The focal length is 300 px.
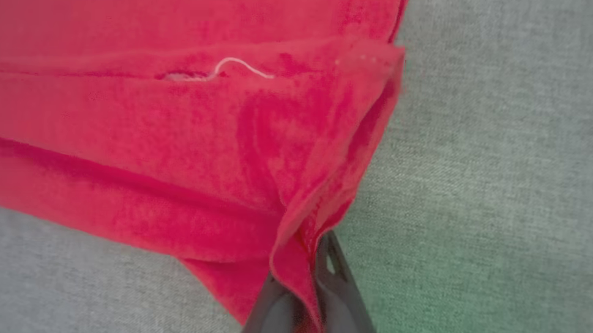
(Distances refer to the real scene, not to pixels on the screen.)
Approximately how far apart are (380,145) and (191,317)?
0.101 m

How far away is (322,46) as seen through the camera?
0.359ft

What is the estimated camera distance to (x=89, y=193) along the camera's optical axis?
0.124 meters

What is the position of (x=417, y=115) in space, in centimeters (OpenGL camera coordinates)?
(4.5, 1.9, -11.3)

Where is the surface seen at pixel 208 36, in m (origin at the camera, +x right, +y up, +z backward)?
(-0.035, 0.052, -0.125)

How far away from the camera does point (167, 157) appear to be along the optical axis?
116 millimetres

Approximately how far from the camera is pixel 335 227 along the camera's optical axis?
112mm

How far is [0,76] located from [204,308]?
14.1 cm

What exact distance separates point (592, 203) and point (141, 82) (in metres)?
0.171

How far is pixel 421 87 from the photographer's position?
0.114 m

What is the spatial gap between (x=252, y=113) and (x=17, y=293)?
0.465 feet

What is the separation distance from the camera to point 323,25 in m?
0.115

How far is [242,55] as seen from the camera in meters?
0.117

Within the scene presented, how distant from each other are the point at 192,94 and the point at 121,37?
5.0cm

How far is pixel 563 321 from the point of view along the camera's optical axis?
0.314 ft

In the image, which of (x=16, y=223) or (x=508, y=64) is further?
(x=16, y=223)

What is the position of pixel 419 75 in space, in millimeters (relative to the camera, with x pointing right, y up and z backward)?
(46, 34, -115)

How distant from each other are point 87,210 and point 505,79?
0.557 feet

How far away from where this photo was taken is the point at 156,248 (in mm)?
116
